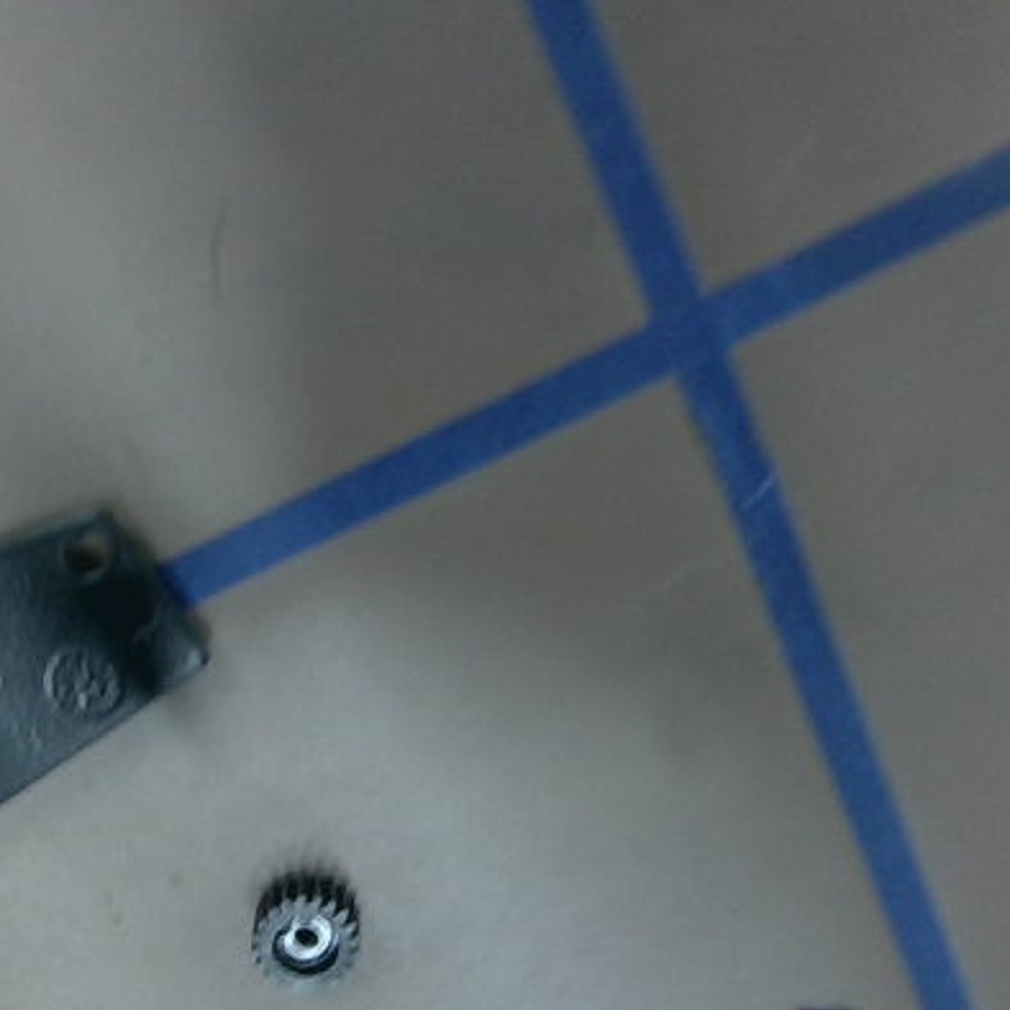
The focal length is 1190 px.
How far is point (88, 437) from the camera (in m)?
0.226
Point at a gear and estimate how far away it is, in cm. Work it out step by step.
Position in the image: (306, 924)
Opposite edges: (255, 929), (357, 929)
Span in pixels = 357 - 255 = 102 px
Actual span ~ 2.1 cm
Distance = focal length * actual span / span in pixels = 1190 * 2.1 / 102 = 24.5 cm
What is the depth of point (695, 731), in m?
0.239
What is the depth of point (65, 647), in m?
0.225
